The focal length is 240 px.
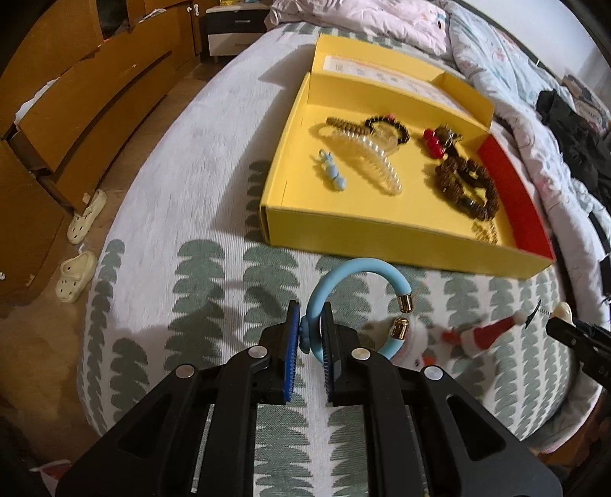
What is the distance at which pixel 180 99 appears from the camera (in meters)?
0.932

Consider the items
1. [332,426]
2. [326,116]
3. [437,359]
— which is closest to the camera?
[332,426]

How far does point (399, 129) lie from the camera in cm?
30.0

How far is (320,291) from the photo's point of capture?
0.364 feet

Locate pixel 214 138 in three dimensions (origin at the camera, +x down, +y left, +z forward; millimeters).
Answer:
(-135, 112, 250)

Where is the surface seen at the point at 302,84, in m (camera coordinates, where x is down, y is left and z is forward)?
(-0.206, 0.005, 0.245)

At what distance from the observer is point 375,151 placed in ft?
0.749

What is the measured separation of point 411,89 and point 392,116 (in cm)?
7.7

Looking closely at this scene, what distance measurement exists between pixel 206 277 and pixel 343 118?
0.276 meters

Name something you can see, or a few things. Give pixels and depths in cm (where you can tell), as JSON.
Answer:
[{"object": "rumpled pale quilt", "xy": [508, 72]}, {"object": "dark nightstand", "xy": [233, 28]}, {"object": "bed", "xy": [183, 183], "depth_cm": 22.1}, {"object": "tan floor", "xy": [34, 337]}]

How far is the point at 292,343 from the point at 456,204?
0.259 metres

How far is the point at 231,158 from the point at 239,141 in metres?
0.029

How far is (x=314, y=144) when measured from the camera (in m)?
0.263

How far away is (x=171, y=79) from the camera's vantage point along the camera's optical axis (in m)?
0.813

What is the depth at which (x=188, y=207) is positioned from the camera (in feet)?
0.683

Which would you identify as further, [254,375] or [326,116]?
[326,116]

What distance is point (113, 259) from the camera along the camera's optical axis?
0.189 m

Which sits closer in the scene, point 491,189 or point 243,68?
point 491,189
